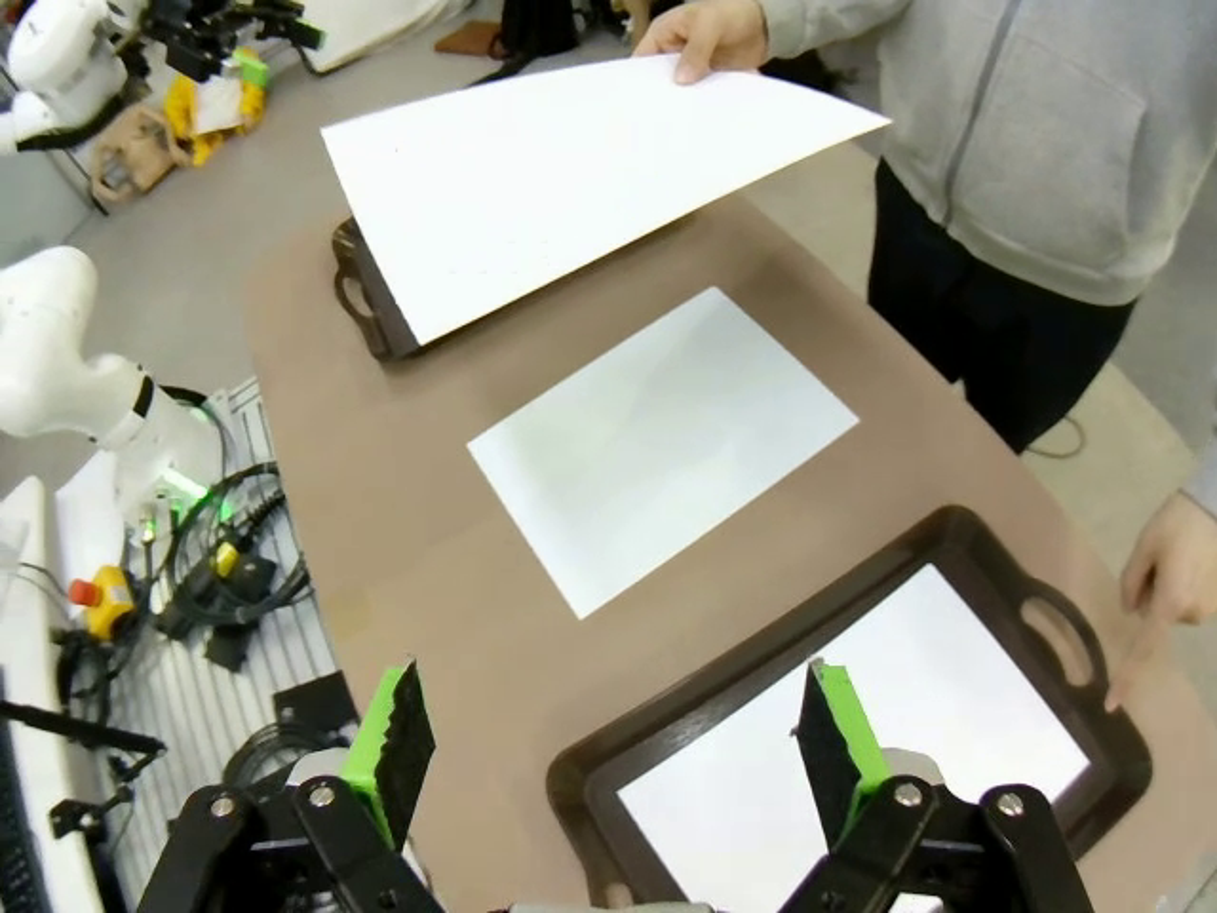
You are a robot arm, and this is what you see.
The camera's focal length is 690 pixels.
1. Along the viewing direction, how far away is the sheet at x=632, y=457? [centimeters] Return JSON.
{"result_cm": 60.5}
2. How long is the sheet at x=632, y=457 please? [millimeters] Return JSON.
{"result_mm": 293}
